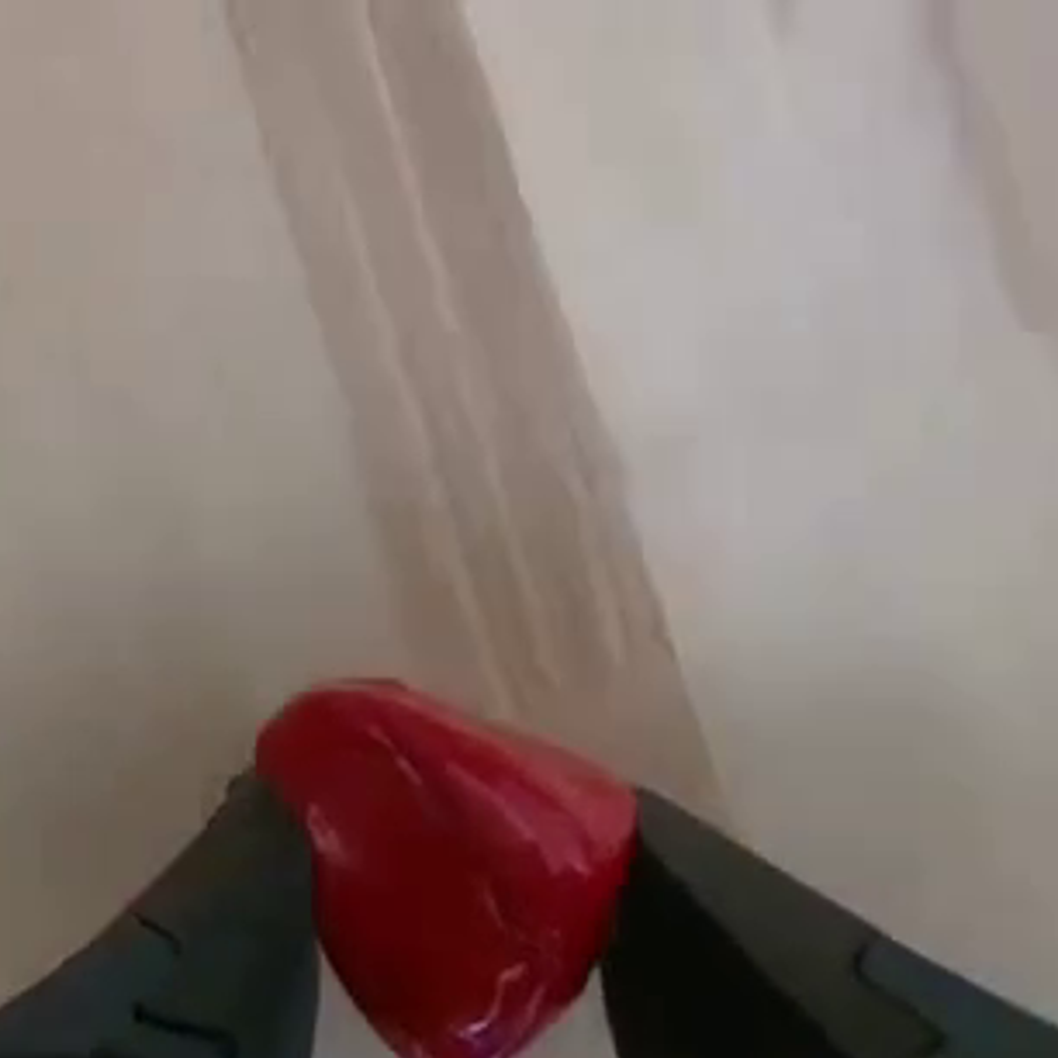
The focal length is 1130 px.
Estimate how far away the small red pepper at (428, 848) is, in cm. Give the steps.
Real size ≈ 2.5 cm
Edge pixels: (364, 1009), (479, 723)
Apparent size = √((479 - 364)² + (1009 - 723)²) = 308 px
Depth = focal length · real size / apparent size = 1130 · 2.5 / 308 = 9.2 cm
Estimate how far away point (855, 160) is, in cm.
11.4
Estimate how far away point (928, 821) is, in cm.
11.7
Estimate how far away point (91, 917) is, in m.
0.126
